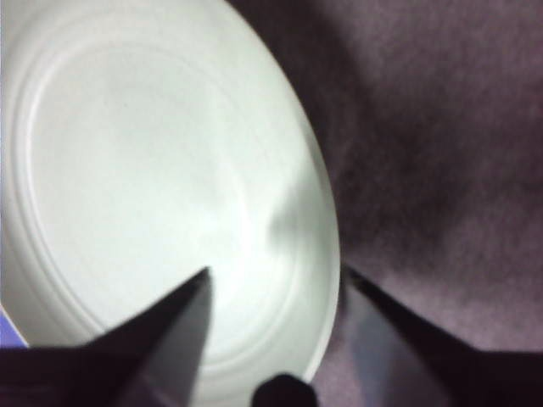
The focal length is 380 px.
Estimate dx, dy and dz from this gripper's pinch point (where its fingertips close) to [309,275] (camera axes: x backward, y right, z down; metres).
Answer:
(-0.019, 0.013, 0.003)

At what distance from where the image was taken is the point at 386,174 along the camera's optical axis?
131 mm

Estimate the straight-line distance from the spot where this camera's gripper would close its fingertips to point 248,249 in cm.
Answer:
3.1

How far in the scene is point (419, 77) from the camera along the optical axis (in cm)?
12.0

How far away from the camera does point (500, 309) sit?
0.417 feet

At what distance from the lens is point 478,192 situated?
12.1 centimetres

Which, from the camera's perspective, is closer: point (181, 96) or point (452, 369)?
point (452, 369)

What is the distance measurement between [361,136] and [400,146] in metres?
0.01

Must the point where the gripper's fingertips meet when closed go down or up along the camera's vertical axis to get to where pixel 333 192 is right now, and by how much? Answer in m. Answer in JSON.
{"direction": "up", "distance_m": 0.030}

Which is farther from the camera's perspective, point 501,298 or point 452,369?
point 501,298

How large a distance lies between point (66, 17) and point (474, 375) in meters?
0.19

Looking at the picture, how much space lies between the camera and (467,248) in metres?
0.13

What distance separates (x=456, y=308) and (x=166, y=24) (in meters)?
0.15

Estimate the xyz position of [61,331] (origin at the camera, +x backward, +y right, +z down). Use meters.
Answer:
(-0.210, -0.119, 0.071)

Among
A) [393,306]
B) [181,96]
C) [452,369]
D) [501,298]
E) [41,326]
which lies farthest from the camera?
[41,326]

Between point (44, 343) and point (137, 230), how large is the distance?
0.09m

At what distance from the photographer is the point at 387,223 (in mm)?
135

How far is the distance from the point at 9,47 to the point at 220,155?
0.350ft

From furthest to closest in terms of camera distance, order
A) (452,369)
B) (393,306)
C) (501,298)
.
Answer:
(501,298)
(393,306)
(452,369)

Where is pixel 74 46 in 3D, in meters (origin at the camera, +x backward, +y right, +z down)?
(-0.168, -0.089, -0.068)

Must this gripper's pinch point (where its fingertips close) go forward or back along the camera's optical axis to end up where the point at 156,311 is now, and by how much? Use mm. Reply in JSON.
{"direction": "back", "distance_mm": 39}

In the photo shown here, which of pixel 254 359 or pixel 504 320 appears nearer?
pixel 504 320

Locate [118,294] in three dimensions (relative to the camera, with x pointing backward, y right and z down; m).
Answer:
(-0.202, -0.084, 0.049)

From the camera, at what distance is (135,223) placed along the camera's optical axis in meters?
0.18

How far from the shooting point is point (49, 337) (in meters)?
0.21

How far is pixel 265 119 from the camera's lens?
143 millimetres

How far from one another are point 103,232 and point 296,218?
10.5 centimetres
